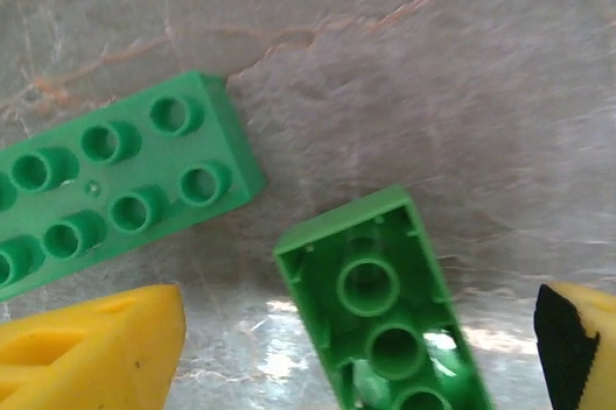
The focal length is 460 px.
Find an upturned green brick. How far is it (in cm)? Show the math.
Position in the image: (380, 312)
Opposite edges: (317, 352), (449, 298)
Span in pixels = sqrt((449 - 317)^2 + (352 - 298)^2) = 143 px
Actual span ≈ 3.2 cm
Distance from the camera = focal length * actual span / span in pixels = 460 * 3.2 / 143 = 10.3 cm
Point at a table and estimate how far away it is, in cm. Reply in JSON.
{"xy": [503, 33], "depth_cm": 11.8}
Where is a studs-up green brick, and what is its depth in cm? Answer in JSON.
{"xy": [106, 184], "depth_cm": 10.0}
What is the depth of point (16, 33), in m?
0.117
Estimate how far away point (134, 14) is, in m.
0.117
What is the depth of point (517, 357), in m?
0.123
